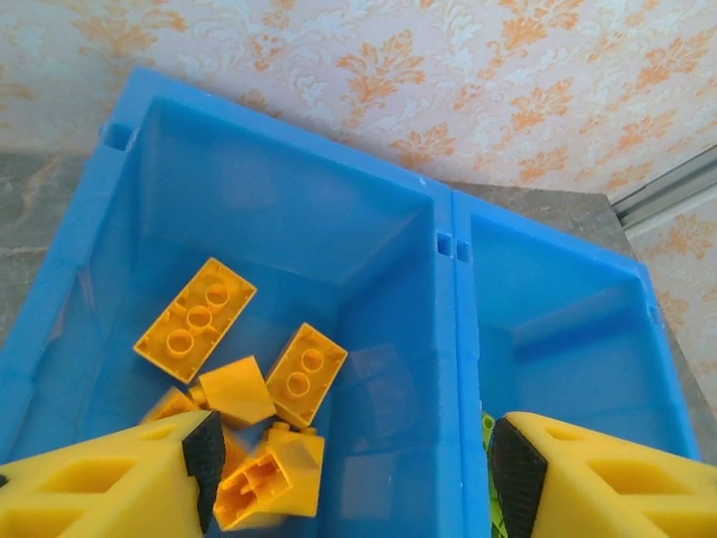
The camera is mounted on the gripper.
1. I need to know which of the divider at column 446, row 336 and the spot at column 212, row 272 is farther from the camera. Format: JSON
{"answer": "spot at column 212, row 272"}
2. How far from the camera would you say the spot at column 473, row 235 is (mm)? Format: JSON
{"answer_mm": 241}
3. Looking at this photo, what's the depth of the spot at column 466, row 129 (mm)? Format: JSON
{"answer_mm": 342}
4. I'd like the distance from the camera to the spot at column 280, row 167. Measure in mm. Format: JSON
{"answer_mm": 204}
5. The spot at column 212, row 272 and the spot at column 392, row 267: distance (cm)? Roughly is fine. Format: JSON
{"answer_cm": 10}
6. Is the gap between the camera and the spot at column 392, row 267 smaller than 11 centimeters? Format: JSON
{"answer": false}
